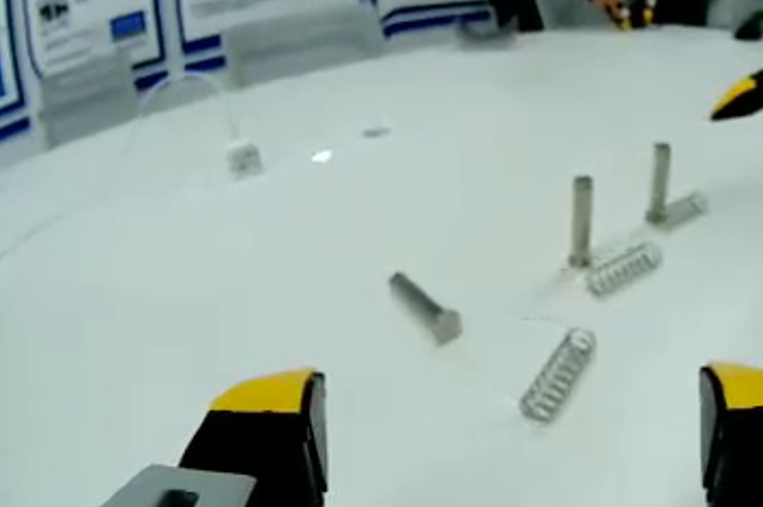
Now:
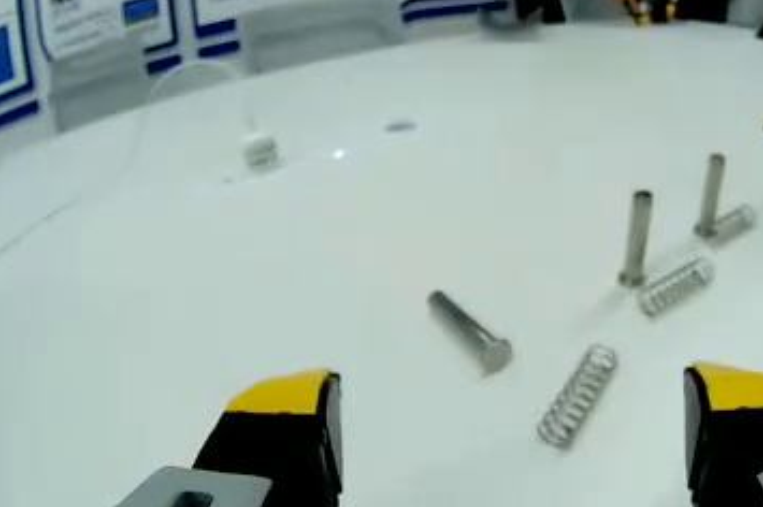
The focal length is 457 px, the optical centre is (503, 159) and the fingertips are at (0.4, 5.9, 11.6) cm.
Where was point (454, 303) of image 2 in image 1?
[415, 284]
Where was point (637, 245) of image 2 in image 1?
[582, 229]
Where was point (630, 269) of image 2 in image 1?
[578, 252]
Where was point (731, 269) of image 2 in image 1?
[679, 252]
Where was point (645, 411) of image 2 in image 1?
[609, 389]
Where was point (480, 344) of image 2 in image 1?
[434, 319]
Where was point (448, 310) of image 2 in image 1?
[408, 290]
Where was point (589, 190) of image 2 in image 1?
[549, 183]
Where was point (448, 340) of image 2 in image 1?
[408, 319]
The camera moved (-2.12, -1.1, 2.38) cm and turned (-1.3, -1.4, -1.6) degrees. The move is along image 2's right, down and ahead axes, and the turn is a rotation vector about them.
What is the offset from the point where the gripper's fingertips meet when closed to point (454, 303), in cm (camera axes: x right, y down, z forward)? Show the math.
In image 1: (415, 284)
Lens distortion: small
With the camera's turn undone = (415, 284) rotated by (1.3, 1.4, 1.6) degrees = (424, 270)
Disparity in y = 270 - 303 = -33 px
Pixels from centre = 270 - 159 = 111 px
Depth = (focal length · move down - pixels from centre · move ahead) / disparity = (457 · (-1.1) - 111 · 2.38) / (-33) = (-502.7 - 264.18) / (-33) = -766.88 / (-33) = 23.2 cm
Right of the camera ≈ -2.6 cm
Down from the camera ≈ 7.6 cm
Offset = (right, down, depth) - fingertips = (-2.6, 7.6, 23.2) - (0.4, 5.9, 11.6) = (-3.0, 1.7, 11.6) cm
Between the fingers? no
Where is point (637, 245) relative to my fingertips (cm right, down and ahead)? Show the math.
In image 1: (582, 229)
Lens distortion: too large to triangulate
Depth ≈ 24.2 cm
Right of the camera ≈ 7.4 cm
Down from the camera ≈ 4.8 cm
Offset = (right, down, depth) - fingertips = (7.4, 4.8, 24.2) - (0.4, 5.9, 11.6) = (7.0, -1.1, 12.6) cm
Between the fingers? no
